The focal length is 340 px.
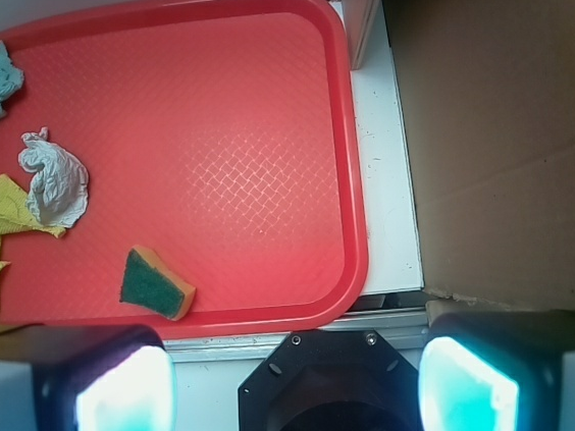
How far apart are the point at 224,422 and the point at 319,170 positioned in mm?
237

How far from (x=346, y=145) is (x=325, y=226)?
73mm

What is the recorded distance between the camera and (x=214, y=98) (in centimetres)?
31.1

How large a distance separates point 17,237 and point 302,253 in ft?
0.858

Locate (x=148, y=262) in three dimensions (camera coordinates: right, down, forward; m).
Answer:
(-0.111, 0.037, 0.266)

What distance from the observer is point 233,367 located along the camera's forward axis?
0.940 ft

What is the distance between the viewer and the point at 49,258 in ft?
0.954

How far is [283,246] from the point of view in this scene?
292 mm

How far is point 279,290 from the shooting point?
0.945 ft

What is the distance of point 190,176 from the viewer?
0.300m

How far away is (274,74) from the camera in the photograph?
31.3 centimetres

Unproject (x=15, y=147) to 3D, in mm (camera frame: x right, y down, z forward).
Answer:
(-262, -67, 306)

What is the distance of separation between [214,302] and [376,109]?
0.228 meters

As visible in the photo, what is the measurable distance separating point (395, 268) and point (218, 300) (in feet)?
0.515

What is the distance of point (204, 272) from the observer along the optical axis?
0.290 meters

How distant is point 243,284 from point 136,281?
0.087m

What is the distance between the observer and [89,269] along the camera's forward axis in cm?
29.0

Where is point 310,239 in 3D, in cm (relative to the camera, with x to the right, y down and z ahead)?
(2.0, 2.1, 29.3)
